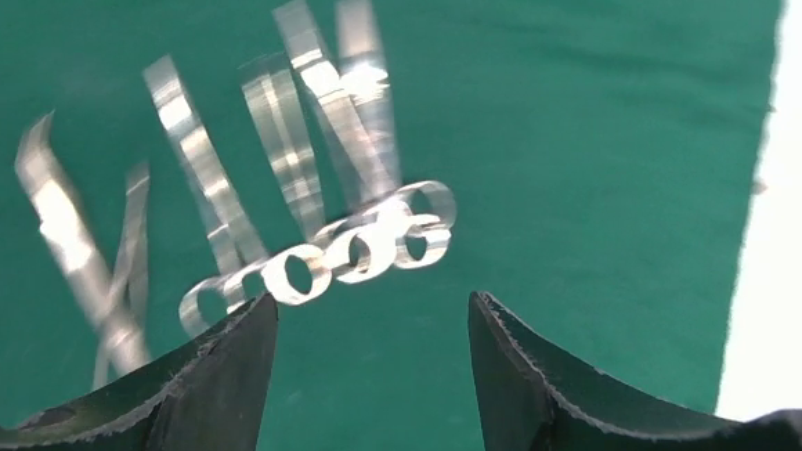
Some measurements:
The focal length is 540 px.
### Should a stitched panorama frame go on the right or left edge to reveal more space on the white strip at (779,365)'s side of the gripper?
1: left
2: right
2

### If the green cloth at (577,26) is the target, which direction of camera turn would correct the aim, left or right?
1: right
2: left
1

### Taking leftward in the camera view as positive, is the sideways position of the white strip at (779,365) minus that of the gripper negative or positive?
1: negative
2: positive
1

